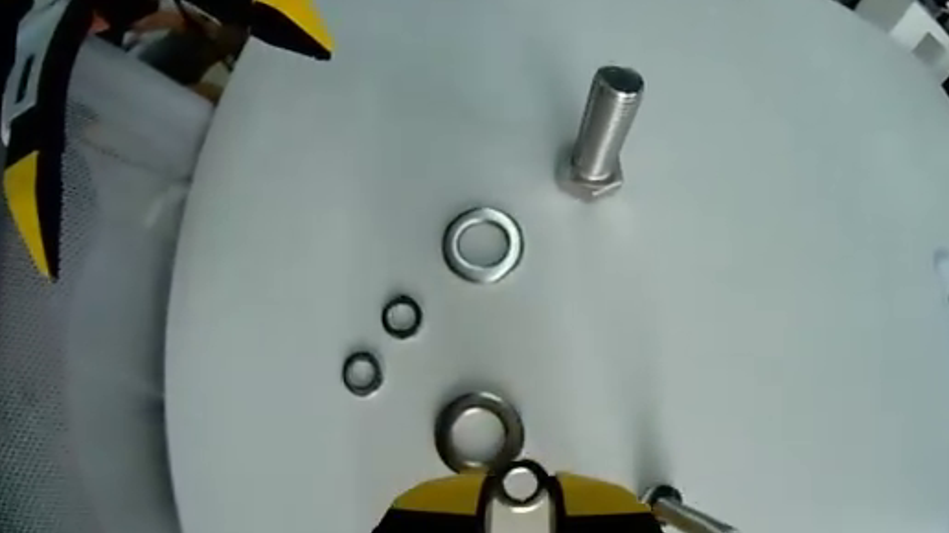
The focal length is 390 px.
Range to the small washer near (471, 271) (inches)?

~6.4 inches

i wonder if the small washer near (471, 271) is wider than 0.8 inches

yes

From where this photo was taken, how far away is the large bolt near (589, 173) (inches)?

~6.4 inches

What is the true 3D distance from the small washer near (471, 271) to the large bolt near (589, 173) (inches)?

~2.6 inches

